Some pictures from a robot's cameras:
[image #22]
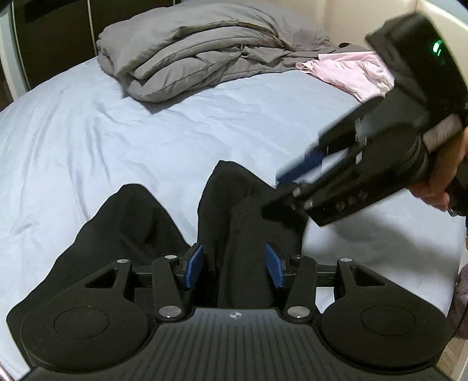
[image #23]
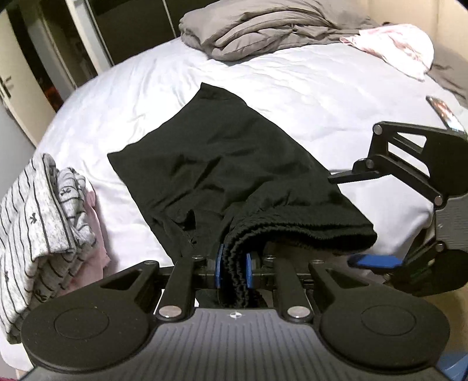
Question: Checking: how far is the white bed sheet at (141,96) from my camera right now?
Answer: about 63.0 cm

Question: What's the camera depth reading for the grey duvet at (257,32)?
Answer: about 65.3 cm

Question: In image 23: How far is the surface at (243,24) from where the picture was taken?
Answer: about 65.2 cm

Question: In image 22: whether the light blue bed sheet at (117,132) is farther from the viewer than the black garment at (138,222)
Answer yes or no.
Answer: yes

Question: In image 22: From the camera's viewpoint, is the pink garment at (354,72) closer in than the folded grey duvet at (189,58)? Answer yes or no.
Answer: no

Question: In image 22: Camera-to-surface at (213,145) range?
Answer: about 35.8 cm

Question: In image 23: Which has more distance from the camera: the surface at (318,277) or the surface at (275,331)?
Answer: the surface at (318,277)

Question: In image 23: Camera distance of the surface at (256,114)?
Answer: about 38.4 cm

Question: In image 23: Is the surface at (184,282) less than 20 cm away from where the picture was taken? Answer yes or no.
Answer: yes

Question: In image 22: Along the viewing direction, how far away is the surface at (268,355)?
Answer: about 4.1 cm

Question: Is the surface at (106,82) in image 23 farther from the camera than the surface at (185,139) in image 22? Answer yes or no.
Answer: yes

